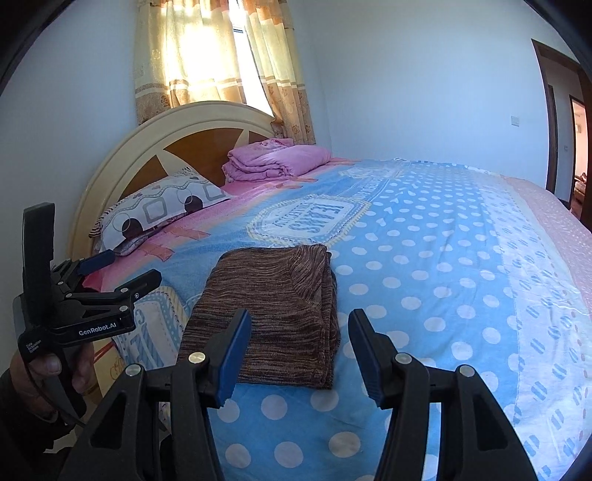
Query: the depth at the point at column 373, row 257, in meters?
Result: 0.422 meters.
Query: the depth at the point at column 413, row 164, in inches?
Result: 45.6 inches.
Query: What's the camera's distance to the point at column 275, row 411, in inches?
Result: 7.9 inches.
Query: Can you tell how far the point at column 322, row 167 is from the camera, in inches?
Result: 50.2 inches.
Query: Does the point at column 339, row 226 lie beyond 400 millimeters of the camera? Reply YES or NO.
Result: YES.
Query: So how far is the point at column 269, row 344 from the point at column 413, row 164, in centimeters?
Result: 132.4 centimeters.
